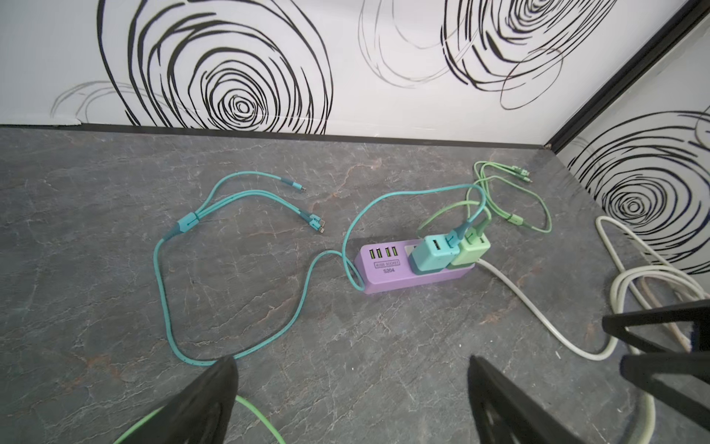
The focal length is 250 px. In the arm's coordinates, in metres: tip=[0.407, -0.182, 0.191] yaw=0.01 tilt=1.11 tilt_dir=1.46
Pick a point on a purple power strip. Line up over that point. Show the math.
Purple power strip: at (385, 272)
Going straight down, the gripper lands at: (303, 398)
Gap right in the image ≈ 0.081 m
Gap up in the image ≈ 0.117 m
Image right, in the arm's axes = (cos(yaw), sin(yaw)) = (cos(0.01), sin(0.01)) = (1.000, 0.010)
Image up, in the arm's axes = (-sin(yaw), cos(yaw)) = (-0.010, 1.000)
Move = gap right × image right + gap up × image up = 0.081 × (1.000, 0.010) + 0.117 × (-0.010, 1.000) = (0.080, 0.118) m
New position = tip + move = (0.407, -0.182) + (0.080, 0.118) = (0.487, -0.064) m
Distance to move = √(0.080² + 0.118²) = 0.143 m
Lined up before moving (within 0.02 m)? 0.143 ≥ 0.02, so no
